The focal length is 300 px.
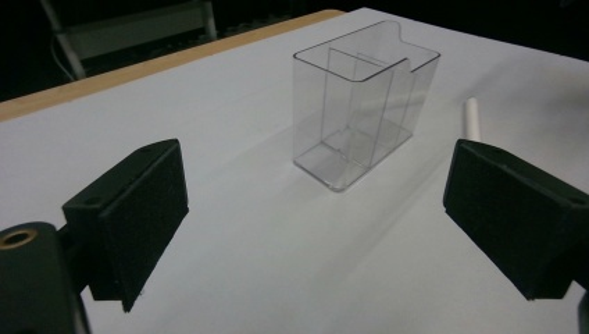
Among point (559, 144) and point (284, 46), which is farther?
point (284, 46)

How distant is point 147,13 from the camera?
1.586m

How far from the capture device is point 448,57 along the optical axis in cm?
47.9

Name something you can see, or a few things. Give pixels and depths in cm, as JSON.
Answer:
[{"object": "stick", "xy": [471, 117], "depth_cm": 33.0}, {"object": "holder", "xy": [361, 105], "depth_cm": 20.4}]

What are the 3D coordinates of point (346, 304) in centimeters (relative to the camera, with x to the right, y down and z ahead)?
(3.2, 8.5, 18.7)

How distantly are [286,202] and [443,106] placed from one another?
0.806 ft

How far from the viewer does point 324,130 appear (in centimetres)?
23.2

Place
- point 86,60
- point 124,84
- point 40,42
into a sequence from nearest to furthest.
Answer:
point 124,84 < point 40,42 < point 86,60

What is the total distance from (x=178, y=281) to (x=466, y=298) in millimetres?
185

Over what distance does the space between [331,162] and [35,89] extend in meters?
1.850

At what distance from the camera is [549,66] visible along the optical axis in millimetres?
451

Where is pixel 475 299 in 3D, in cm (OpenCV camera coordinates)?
(11.4, 8.3, 18.9)

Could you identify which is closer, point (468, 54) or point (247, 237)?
point (247, 237)

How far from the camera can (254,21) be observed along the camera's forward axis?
246.6 centimetres

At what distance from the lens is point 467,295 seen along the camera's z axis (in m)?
0.191

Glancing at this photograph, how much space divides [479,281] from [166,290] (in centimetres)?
20.6

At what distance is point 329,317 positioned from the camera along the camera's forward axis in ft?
0.593

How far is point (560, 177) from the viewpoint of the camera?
0.898 ft
